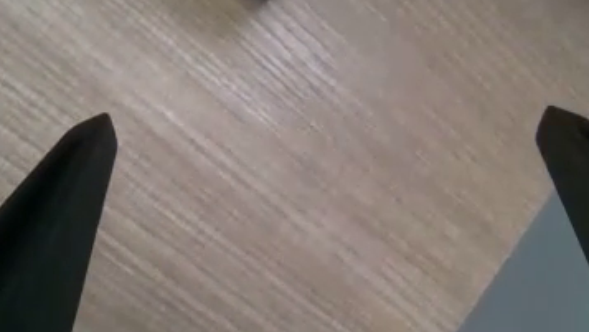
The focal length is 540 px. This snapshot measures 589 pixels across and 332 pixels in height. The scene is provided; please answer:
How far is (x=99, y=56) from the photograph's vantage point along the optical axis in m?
0.19

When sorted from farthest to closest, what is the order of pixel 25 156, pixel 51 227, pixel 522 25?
1. pixel 522 25
2. pixel 25 156
3. pixel 51 227

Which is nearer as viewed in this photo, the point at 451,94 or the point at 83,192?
the point at 83,192

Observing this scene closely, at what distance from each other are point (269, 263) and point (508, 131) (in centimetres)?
11.9

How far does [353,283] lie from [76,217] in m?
0.15

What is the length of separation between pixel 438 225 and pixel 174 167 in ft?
0.37

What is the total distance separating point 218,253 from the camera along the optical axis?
0.21 m

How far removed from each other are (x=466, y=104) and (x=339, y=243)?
3.17 inches

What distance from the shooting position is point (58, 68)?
190 millimetres

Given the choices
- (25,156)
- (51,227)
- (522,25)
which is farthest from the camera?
(522,25)

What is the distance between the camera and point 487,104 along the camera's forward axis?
234mm

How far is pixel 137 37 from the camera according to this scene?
19.6cm

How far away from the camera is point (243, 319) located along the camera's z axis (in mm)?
214

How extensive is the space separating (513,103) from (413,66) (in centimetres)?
5.0

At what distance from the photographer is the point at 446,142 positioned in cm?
23.0

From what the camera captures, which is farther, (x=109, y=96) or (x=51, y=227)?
(x=109, y=96)

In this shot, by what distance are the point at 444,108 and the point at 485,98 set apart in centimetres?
2.0

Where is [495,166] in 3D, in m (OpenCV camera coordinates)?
(0.088, 0.000, 0.237)

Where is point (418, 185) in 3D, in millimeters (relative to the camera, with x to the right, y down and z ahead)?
(52, 8, 229)

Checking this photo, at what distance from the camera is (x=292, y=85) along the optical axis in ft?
0.70

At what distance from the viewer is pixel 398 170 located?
22.6 centimetres

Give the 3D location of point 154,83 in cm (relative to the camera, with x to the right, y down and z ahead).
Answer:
(-5.2, -3.1, 19.9)

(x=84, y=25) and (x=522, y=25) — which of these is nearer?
(x=84, y=25)
